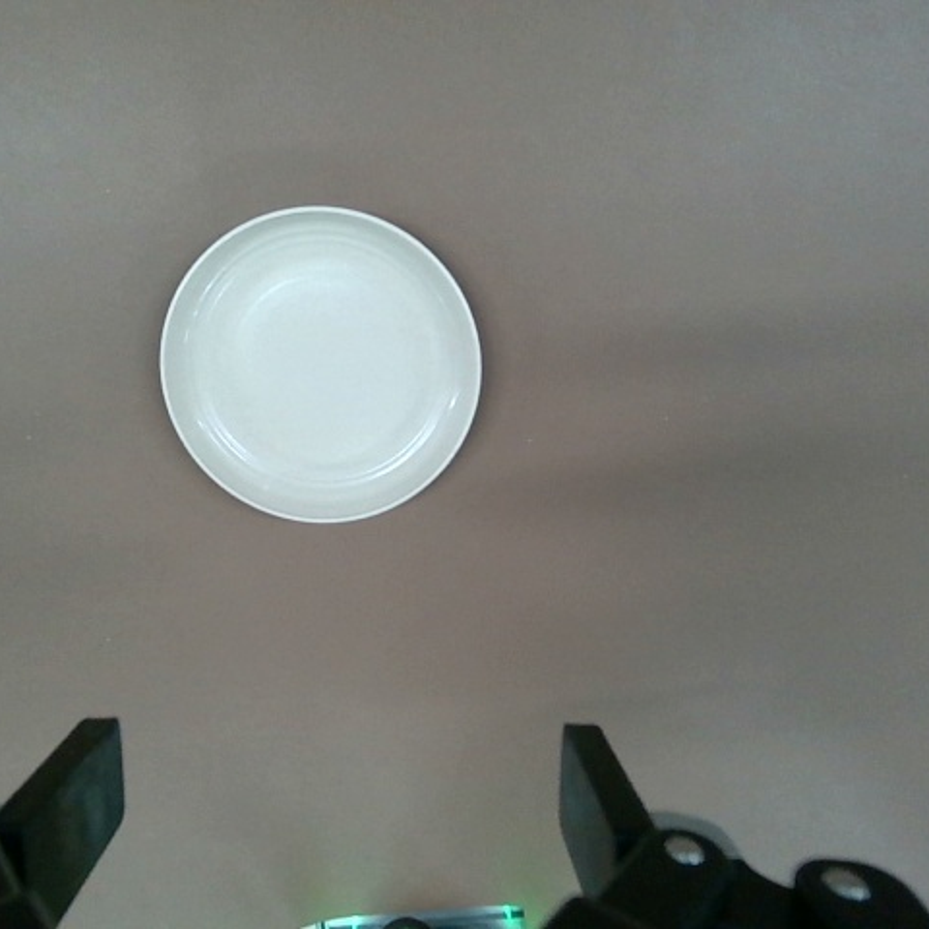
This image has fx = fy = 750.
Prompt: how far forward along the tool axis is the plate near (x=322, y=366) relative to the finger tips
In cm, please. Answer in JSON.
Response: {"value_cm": 33.1}

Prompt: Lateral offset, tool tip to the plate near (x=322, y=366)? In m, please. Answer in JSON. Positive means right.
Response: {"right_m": -0.035}

